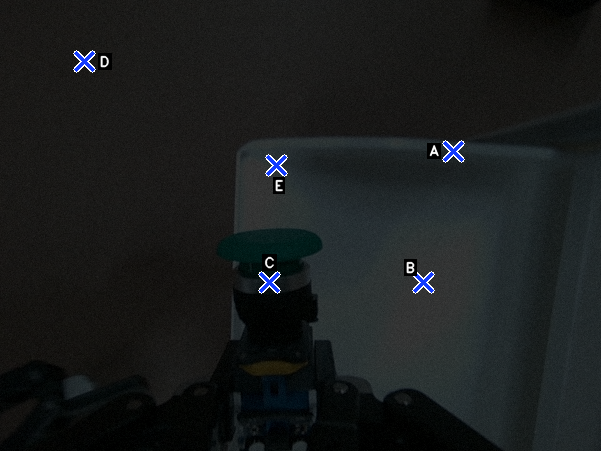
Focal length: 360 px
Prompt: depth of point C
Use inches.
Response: The camera is 4.9 in from point C.

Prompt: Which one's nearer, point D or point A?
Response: Point A, I think.

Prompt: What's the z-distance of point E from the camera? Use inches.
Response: That's 9.4 in.

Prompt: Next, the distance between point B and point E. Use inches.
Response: About 4.9 in, straight-line.

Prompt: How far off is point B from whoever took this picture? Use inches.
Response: Close to 9.6 in.

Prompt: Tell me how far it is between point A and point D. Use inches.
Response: Around 11.0 in, point to point.

